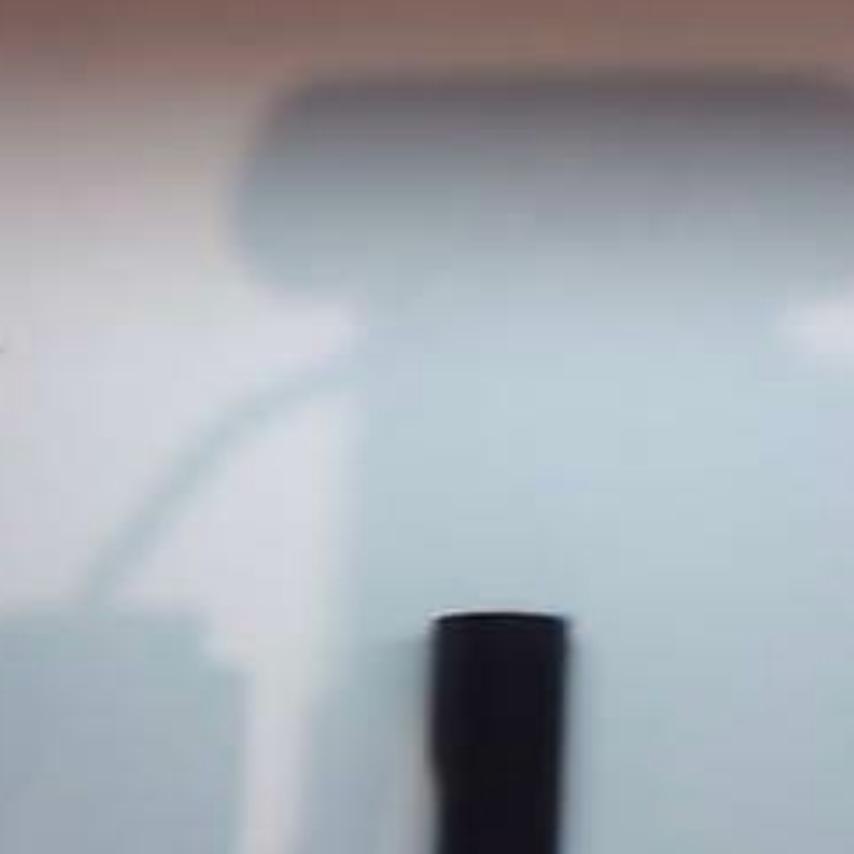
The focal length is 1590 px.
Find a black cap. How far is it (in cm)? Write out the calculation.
Pixel: (502, 663)
Opposite edges: (432, 747), (561, 747)
Size in pixels = 561 - 432 = 129 px
Physical size ≈ 1.5 cm
Depth = focal length · physical size / size in pixels = 1590 · 1.5 / 129 = 18.5 cm
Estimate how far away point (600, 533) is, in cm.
20.1
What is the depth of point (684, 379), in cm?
20.4
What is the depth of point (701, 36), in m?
0.211
